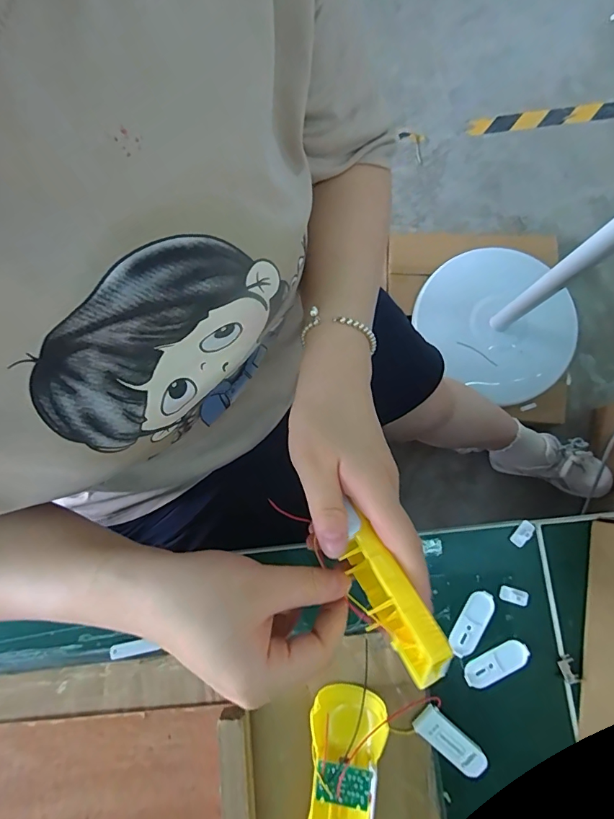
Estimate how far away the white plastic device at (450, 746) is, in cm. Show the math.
Opposite edges: (419, 714), (483, 773)
True span ≈ 6.2 cm
Span in the image = sqrt((483 - 419)^2 + (773 - 714)^2) = 87 px
Focal length ≈ 440 px
Distance from the camera = focal length * true span / span in the image = 440 * 6.2 / 87 = 31.4 cm
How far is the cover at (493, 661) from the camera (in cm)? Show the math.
Opposite edges: (465, 681), (527, 647)
True span ≈ 5.2 cm
Span in the image = sqrt((527 - 465)^2 + (681 - 647)^2) = 71 px
Distance from the camera = focal length * true span / span in the image = 440 * 5.2 / 71 = 32.2 cm
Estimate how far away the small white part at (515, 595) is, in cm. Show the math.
Opposite edges: (499, 591), (528, 601)
True span ≈ 2.4 cm
Span in the image = sqrt((528 - 499)^2 + (601 - 591)^2) = 31 px
Distance from the camera = focal length * true span / span in the image = 440 * 2.4 / 31 = 34.1 cm
